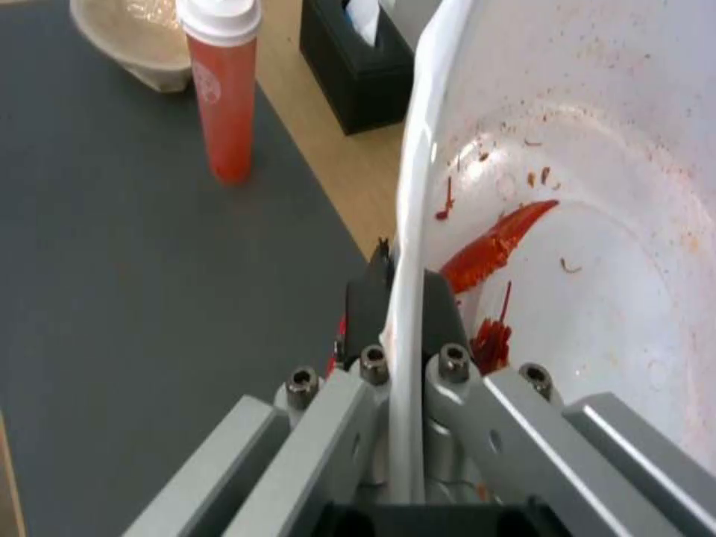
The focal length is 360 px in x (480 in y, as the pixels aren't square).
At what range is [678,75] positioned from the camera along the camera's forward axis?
0.515 ft

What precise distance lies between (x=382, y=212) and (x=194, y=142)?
29.3cm

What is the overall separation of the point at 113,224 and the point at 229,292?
160 mm

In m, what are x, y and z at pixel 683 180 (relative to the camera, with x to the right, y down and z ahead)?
(0.151, -0.030, 0.167)

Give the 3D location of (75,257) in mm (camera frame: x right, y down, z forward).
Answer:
(-332, -8, 422)

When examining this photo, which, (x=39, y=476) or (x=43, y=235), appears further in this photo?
(x=43, y=235)

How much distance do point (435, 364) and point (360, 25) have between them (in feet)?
1.977

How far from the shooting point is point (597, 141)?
172 mm

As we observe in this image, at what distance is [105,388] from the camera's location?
0.370 metres

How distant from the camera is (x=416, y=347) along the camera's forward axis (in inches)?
3.87

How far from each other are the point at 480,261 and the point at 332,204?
1.302 ft

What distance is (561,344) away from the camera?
6.78 inches

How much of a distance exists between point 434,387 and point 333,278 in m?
0.398

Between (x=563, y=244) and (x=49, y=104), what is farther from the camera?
(x=49, y=104)

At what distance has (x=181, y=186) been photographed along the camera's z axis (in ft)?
1.635

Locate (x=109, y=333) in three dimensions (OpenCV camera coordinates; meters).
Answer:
(-0.273, 0.055, 0.394)

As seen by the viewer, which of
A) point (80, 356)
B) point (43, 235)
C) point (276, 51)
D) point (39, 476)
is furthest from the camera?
point (276, 51)

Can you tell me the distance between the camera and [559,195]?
0.173 metres

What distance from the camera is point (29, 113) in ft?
1.630

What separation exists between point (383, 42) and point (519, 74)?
1.626 feet

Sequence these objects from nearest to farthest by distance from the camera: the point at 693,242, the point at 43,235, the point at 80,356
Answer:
1. the point at 693,242
2. the point at 80,356
3. the point at 43,235

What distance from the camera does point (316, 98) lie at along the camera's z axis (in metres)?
0.648

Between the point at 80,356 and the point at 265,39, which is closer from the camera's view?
the point at 80,356
